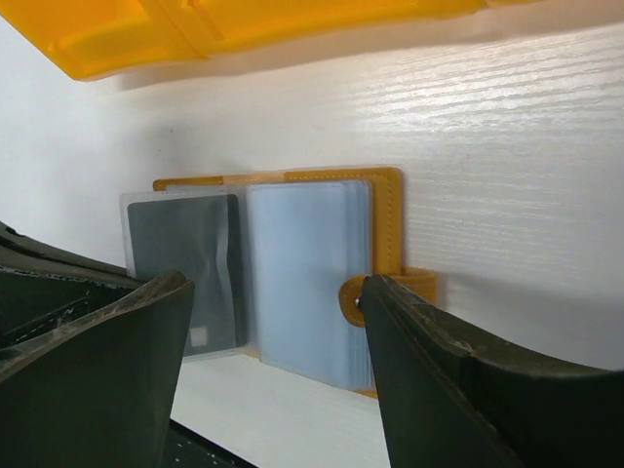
Query: What's farther from the viewpoint: the surface at <378, 81> or the surface at <405, 325>?
Result: The surface at <378, 81>
Query: From where this photo was taken, how far away is the surface at <188, 84>?
Result: 24.2cm
Query: ok so the surface at <27, 150> and the surface at <409, 392>, which one is further away from the camera in this shot
Result: The surface at <27, 150>
Query: Estimate how far from the lens the surface at <564, 345> is.
Result: 15.6cm
Query: Estimate the distance that separates the surface at <564, 345> and the surface at <405, 325>.
Result: 8.8cm
Query: How far does the surface at <582, 296> lie from the point of view of this shot?
Result: 15.0cm
Query: What is the distance between the surface at <582, 296> and the surface at <27, 150>, measured point to point?
Result: 43.5cm
